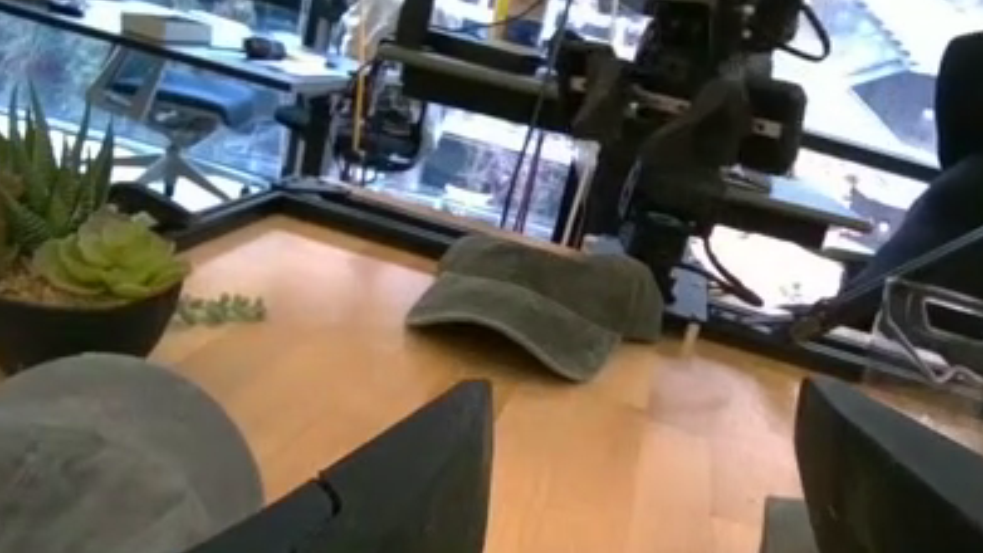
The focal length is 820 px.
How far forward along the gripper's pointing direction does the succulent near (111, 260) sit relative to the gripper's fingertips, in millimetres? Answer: 300 mm.
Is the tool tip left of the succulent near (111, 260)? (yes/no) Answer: No.
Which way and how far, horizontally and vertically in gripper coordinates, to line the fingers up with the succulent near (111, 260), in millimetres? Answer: Left 251 mm; down 78 mm.
